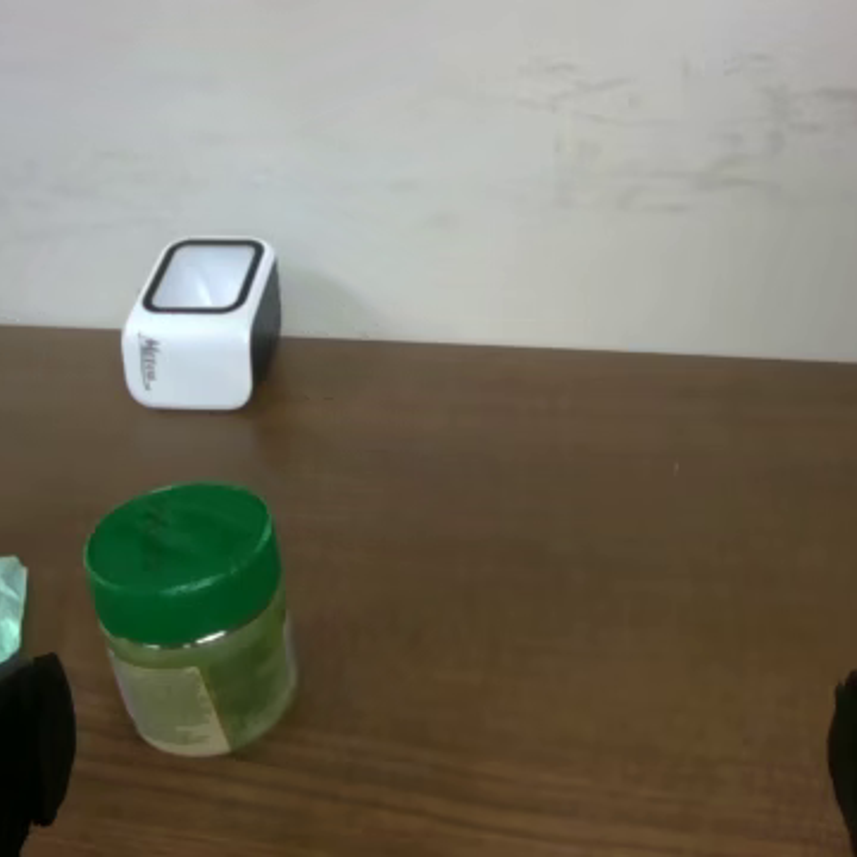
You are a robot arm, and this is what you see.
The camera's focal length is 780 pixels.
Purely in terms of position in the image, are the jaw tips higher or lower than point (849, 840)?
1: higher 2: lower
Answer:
1
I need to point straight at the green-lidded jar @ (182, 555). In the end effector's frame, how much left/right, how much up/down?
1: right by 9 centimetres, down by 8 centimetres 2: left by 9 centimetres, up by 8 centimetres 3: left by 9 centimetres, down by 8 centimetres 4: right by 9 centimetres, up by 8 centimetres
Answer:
3
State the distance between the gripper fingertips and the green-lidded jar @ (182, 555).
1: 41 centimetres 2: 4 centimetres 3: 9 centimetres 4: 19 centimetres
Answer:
4
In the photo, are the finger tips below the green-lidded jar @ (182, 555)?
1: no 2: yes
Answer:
2
